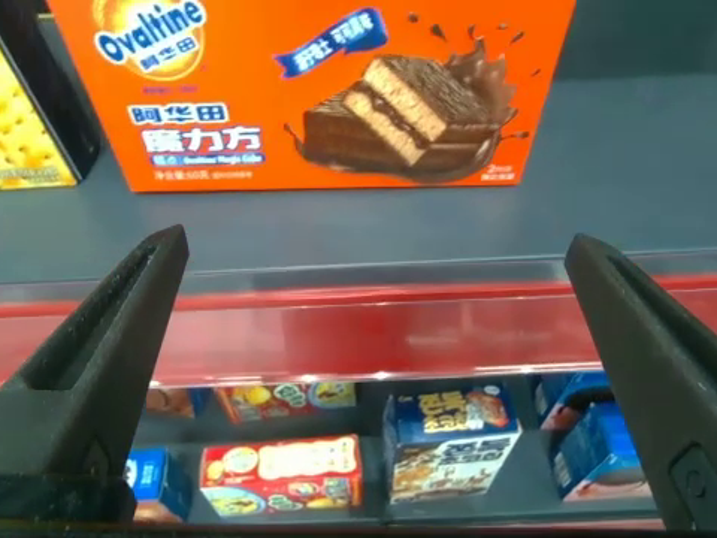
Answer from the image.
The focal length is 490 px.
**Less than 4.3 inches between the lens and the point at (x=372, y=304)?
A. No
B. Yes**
A

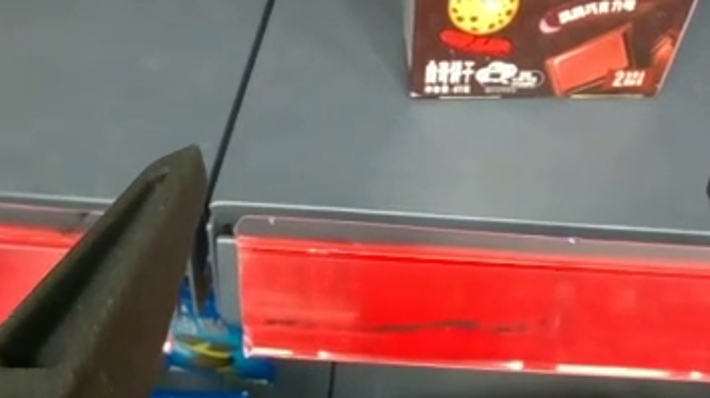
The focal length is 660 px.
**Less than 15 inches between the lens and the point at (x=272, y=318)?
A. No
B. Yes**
B

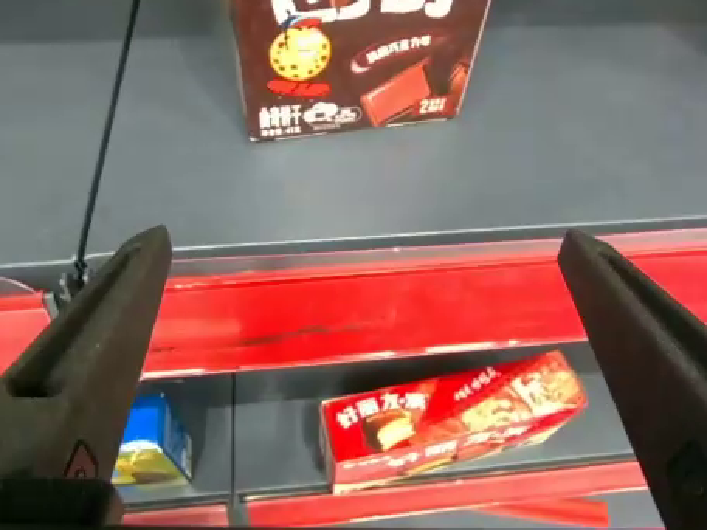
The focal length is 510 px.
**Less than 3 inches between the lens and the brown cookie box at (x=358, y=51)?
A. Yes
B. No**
B

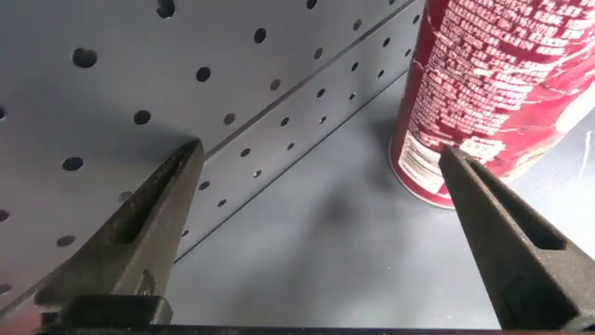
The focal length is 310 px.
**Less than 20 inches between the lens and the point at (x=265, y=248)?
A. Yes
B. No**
A

